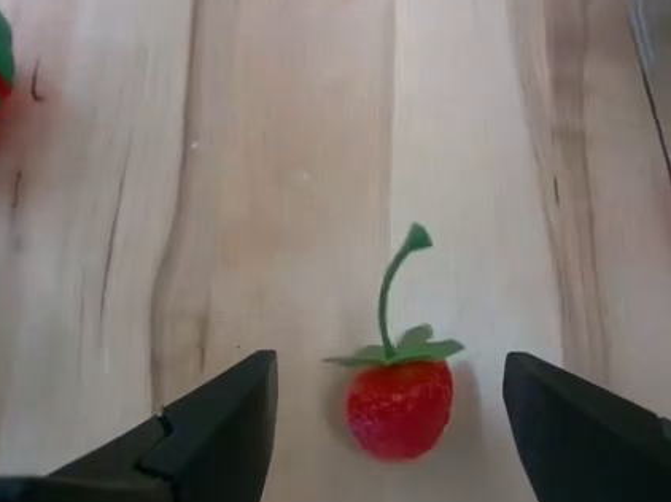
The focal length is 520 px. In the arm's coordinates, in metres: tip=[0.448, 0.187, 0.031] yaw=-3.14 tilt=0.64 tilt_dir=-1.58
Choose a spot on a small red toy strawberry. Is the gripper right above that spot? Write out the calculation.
Small red toy strawberry: at (399, 391)
Spot straight below the gripper: (393, 372)
Gap right in the picture ≈ 0.001 m
Gap up in the picture ≈ -0.004 m
Picture right, in the arm's axes = (cos(yaw), sin(yaw)) = (cos(-3.14), sin(-3.14)) = (-1.000, -0.002)
Picture up, in the arm's axes = (-sin(yaw), cos(yaw)) = (0.002, -1.000)
Move = gap right × picture right + gap up × picture up = 0.001 × (-1.000, -0.002) + (-0.004) × (0.002, -1.000) = (-0.001, 0.004) m
Goal = tip + move = (0.448, 0.187) + (-0.001, 0.004) = (0.447, 0.191) m
Distance to move = √((-0.001)² + 0.004²) = 0.004 m
Lined up (within 0.02 m)? 0.004 < 0.02, so yes
